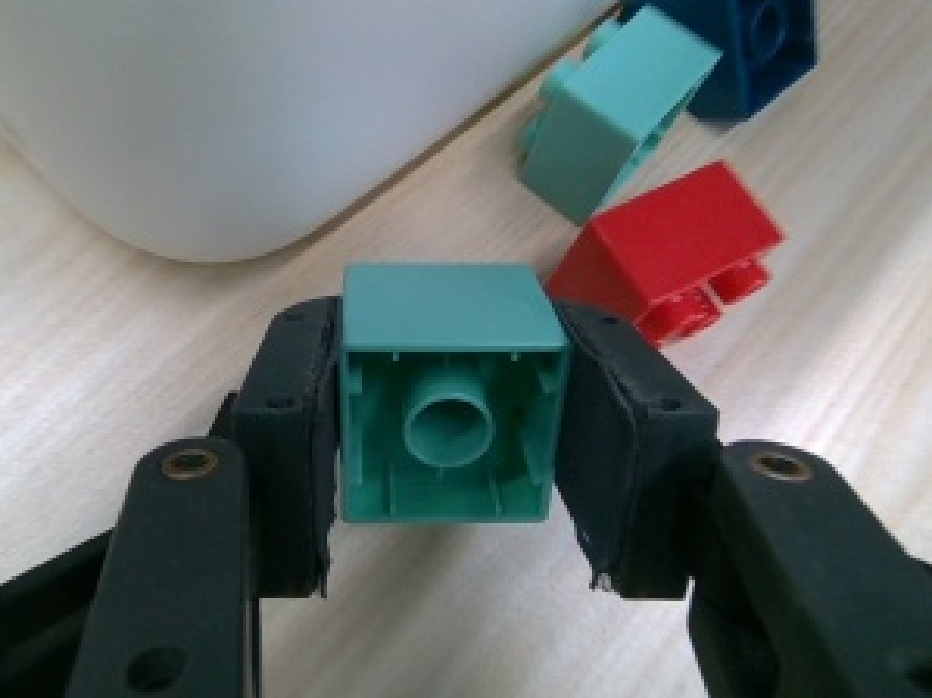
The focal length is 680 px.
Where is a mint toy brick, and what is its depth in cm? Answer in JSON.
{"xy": [456, 344], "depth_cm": 8.0}
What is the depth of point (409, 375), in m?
0.088
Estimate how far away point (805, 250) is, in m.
0.156
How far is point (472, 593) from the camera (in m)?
0.121
